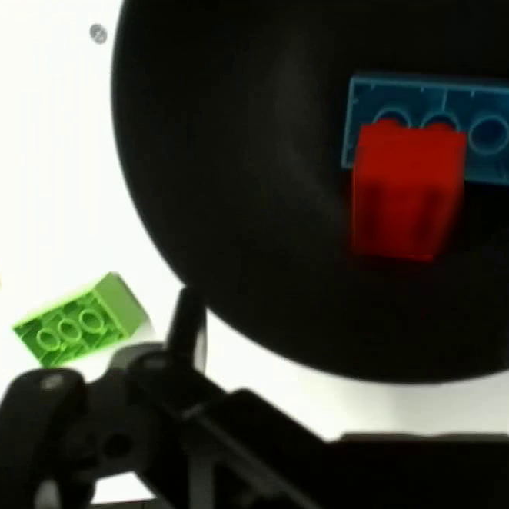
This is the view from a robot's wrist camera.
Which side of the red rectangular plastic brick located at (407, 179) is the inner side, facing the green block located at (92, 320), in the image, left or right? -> Left.
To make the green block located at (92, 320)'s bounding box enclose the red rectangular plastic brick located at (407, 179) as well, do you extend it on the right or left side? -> Right.
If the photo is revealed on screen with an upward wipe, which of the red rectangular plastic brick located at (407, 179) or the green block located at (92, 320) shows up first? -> The green block.
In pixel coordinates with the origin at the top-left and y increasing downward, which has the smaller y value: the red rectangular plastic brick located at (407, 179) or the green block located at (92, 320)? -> The red rectangular plastic brick.
